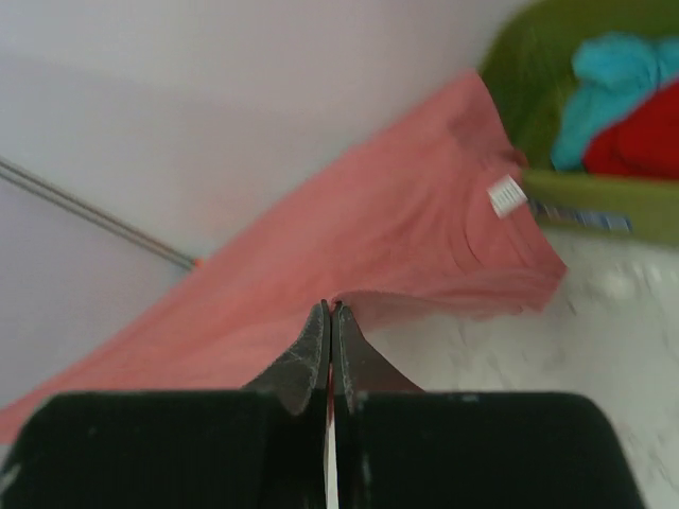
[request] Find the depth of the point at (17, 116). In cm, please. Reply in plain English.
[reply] The point at (17, 116) lies at roughly 71.9 centimetres from the camera.
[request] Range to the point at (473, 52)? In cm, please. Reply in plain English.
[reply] Along the camera's viewing axis, the point at (473, 52) is 58.3 centimetres out.
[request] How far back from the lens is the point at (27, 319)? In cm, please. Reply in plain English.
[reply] The depth of the point at (27, 319) is 79.5 centimetres.
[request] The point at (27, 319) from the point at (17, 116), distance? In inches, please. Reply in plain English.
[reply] The real-world distance between the point at (27, 319) and the point at (17, 116) is approximately 14.9 inches.
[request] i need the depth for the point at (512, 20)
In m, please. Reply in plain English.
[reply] In this image, the depth of the point at (512, 20) is roughly 0.533 metres.
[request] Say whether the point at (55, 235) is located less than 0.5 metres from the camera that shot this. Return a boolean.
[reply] False
